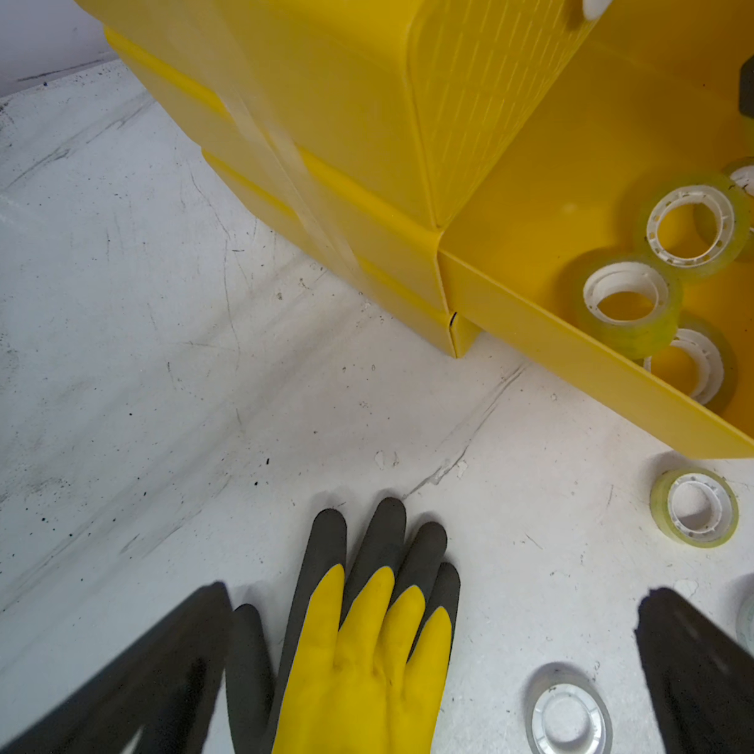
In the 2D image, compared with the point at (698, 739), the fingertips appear higher.
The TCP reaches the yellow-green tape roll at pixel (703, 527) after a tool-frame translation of 15.6 cm right, 10.3 cm down and 12.3 cm forward.
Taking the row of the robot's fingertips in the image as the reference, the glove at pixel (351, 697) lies below it.
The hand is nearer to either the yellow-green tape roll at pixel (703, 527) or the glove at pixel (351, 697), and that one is the glove.
